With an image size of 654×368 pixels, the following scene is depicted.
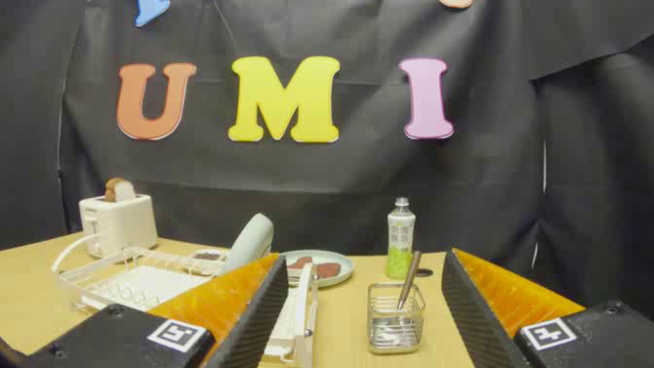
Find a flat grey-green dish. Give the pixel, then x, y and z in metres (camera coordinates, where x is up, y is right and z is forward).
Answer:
(343, 272), at (-0.234, 0.031, 0.693)

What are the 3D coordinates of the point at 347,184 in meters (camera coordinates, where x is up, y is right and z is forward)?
(-0.001, 0.061, 0.968)

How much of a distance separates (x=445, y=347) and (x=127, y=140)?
3.657 ft

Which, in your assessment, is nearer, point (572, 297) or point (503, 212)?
point (572, 297)

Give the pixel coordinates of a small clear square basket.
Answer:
(395, 318)

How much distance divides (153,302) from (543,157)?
1195 mm

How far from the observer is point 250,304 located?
0.350 ft

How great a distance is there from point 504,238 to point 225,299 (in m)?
1.067

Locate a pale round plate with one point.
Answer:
(249, 242)

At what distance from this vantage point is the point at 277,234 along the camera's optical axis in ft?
3.210

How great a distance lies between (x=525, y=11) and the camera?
0.844 metres

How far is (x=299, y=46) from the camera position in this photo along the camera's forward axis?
936 millimetres

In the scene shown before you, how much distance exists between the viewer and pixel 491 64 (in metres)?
0.917

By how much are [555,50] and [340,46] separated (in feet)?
2.440

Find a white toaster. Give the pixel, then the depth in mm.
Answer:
(119,221), 623 mm

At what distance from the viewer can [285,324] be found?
0.447 metres

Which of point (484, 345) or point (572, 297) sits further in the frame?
point (572, 297)

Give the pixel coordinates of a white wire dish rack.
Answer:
(143,281)

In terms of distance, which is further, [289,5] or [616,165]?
[289,5]

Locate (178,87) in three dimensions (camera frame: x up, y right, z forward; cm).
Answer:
(34.5, -51.5, 93.0)

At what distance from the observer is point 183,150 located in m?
0.951

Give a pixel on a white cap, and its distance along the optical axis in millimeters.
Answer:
(403, 202), 675 millimeters

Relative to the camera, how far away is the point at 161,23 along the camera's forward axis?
89.3cm
